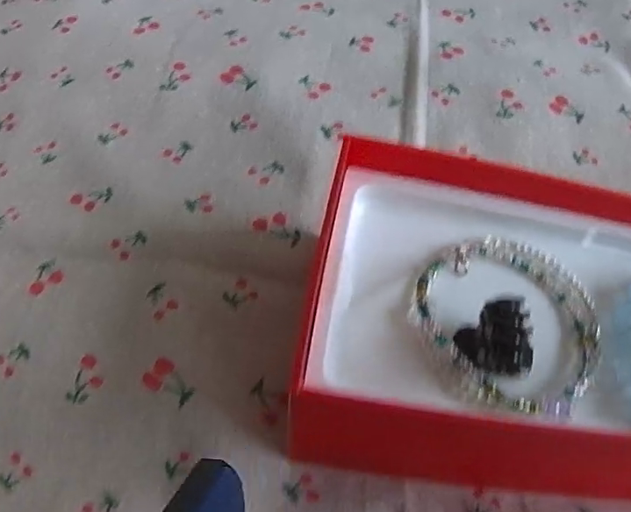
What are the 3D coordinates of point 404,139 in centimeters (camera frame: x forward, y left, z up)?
(28.1, -3.8, 5.2)

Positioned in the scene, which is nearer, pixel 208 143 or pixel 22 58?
pixel 208 143

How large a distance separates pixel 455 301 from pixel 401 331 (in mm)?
22

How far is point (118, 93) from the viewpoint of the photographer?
0.959 ft

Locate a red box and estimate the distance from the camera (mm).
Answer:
(544,464), 173 mm

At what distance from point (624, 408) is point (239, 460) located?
0.12 m

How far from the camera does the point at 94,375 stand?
0.21m

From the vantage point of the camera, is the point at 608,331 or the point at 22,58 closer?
the point at 608,331

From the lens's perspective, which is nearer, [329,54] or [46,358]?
[46,358]

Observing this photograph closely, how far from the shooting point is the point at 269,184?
0.27 metres

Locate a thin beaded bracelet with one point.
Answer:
[579, 306]

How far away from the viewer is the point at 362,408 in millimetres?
159

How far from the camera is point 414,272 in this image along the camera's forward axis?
206mm

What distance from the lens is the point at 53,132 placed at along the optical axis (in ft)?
0.92

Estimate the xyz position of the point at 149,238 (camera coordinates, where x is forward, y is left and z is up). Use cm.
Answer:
(24.6, 6.5, 0.7)

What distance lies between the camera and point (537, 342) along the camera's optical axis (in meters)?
0.19

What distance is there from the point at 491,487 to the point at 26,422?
0.16m

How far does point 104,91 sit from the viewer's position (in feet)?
0.96

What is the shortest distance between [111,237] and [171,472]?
3.79 inches
